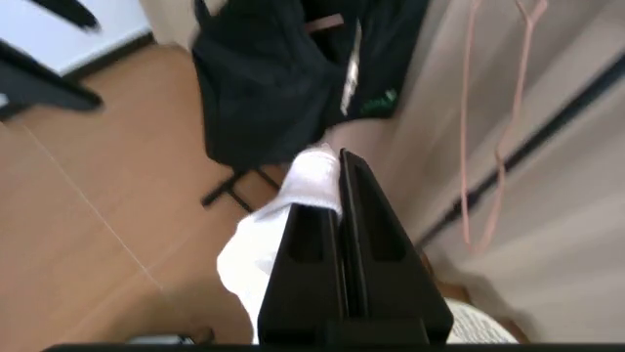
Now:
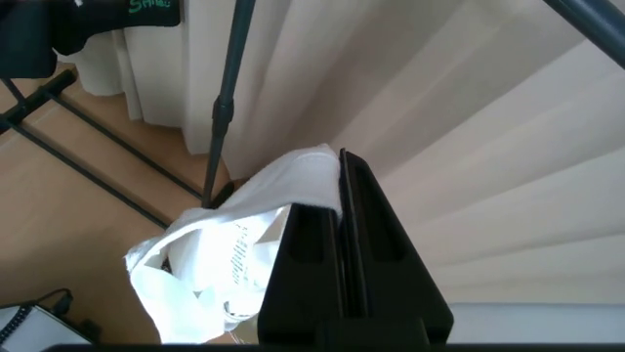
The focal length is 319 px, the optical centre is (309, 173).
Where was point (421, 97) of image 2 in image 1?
out of view
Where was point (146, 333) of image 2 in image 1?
out of view
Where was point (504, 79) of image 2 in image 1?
out of view
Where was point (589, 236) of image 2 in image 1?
out of view
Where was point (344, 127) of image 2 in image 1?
[555, 212]
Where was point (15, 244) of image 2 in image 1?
[220, 285]
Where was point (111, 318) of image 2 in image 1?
out of view
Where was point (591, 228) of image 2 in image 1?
out of view
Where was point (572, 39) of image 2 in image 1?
out of view
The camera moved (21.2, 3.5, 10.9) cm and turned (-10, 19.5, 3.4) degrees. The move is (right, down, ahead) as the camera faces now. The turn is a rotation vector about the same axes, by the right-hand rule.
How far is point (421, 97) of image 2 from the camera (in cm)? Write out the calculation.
In image 1: out of view, so can't triangulate
Depth ≈ 61.9 cm
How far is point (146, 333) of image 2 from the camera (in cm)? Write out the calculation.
In image 1: out of view, so can't triangulate
Depth ≈ 104.8 cm
